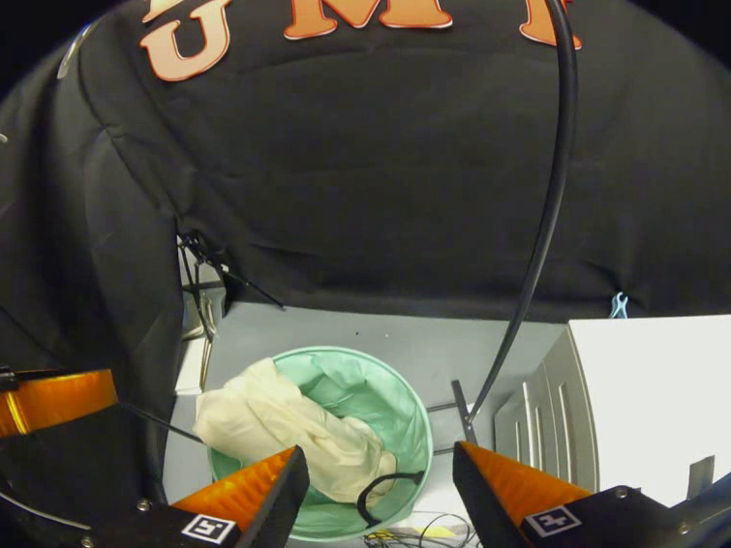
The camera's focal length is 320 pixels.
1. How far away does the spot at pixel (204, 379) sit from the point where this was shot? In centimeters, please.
100cm
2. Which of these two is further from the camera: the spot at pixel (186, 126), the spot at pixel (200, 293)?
the spot at pixel (200, 293)
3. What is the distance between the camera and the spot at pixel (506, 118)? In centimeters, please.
61cm
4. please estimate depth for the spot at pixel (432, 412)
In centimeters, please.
89cm
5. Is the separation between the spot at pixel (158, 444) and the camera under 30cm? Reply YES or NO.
NO
